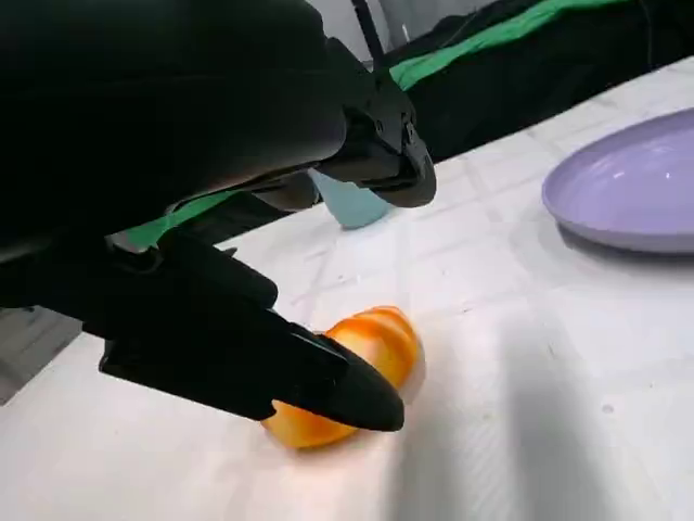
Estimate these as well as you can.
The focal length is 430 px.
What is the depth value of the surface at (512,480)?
The depth is 6.8 inches.
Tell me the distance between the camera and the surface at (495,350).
It's roughly 9.5 inches from the lens.
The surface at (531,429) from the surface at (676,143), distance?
Roughly 10.6 inches.
